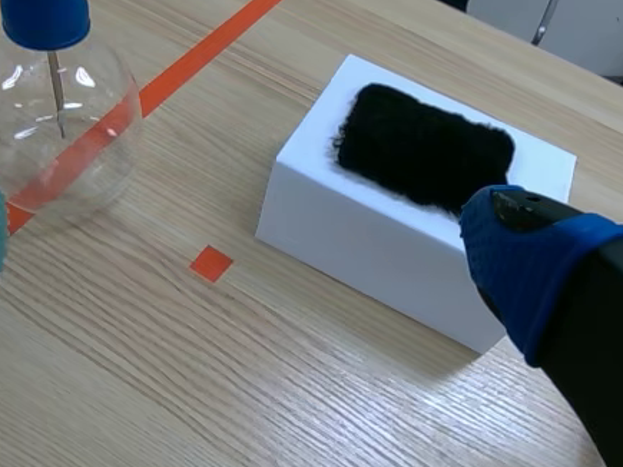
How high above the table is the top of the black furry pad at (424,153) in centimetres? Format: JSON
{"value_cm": 9.0}
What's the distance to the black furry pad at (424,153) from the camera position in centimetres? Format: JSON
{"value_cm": 30.3}
